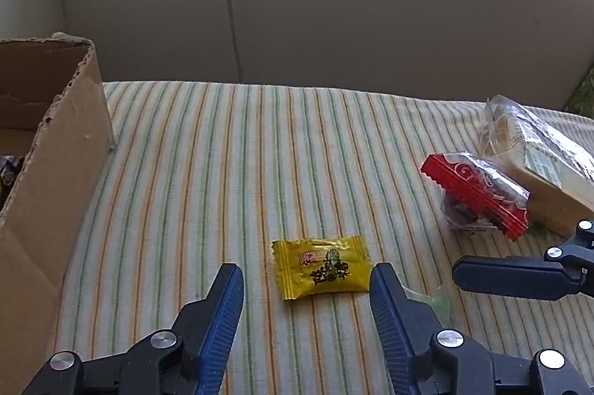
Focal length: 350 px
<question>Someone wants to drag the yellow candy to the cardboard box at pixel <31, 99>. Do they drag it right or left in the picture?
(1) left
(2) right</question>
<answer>(1) left</answer>
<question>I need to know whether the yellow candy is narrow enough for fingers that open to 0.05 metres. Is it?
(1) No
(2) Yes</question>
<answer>(2) Yes</answer>
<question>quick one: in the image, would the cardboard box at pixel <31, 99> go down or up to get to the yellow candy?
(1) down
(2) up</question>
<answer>(1) down</answer>
